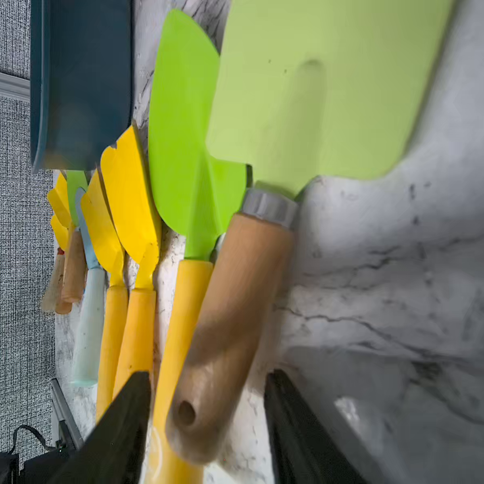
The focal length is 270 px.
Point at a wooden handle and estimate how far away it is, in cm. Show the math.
Pixel: (258, 244)
Endpoints: (182, 457), (266, 222)
Span in pixels = √((266 - 182)² + (457 - 222)²) = 250 px
True span ≈ 7.7 cm
Depth = focal length · true span / span in pixels = 270 · 7.7 / 250 = 8.3 cm
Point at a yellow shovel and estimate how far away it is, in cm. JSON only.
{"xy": [126, 180], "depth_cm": 19.2}
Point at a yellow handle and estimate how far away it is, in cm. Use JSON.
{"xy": [115, 315], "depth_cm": 22.6}
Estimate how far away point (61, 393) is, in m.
0.579
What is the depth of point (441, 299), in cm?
6.2
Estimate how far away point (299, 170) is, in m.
0.089
